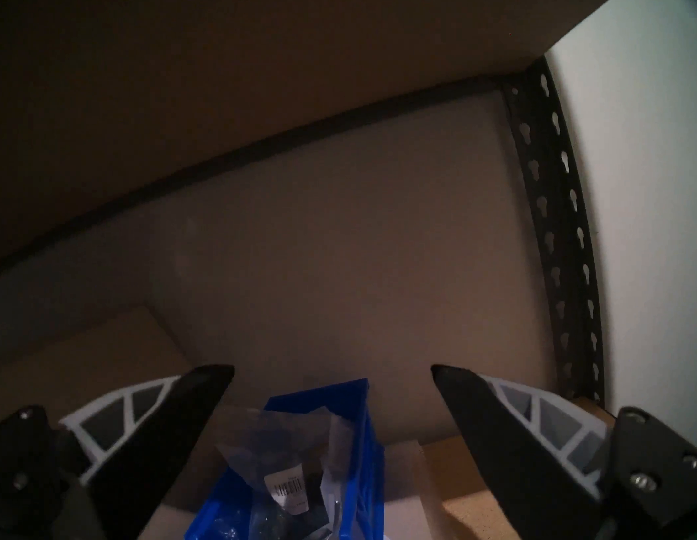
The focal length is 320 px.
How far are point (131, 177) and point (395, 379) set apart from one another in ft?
1.110

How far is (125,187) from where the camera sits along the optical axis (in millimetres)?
280

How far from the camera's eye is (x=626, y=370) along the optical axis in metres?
0.365

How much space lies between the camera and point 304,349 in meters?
0.355

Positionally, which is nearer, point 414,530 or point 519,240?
point 414,530

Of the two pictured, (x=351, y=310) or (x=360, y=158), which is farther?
(x=351, y=310)

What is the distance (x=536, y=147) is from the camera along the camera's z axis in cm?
31.2

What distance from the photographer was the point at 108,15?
8.3 centimetres

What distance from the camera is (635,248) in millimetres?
345

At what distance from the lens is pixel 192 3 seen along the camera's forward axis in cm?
9.7

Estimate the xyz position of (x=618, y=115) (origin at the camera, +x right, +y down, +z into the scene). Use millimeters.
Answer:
(314, -182, 324)

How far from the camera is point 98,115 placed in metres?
0.144

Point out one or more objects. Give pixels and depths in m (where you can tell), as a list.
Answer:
- blue bin (363,499): 0.187 m
- clear bags (291,476)

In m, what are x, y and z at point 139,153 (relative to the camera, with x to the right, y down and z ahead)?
(-0.153, -0.088, 0.218)

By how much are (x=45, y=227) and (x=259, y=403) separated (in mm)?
309

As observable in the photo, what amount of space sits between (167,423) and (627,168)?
480mm

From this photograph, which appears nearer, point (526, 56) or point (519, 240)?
point (526, 56)

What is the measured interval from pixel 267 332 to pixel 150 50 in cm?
28.6
